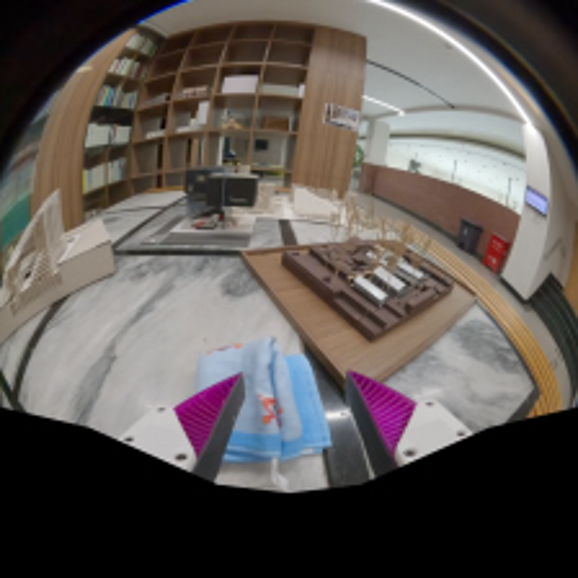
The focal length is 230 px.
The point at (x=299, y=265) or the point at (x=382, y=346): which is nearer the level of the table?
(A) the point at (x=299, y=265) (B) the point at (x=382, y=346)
(B)

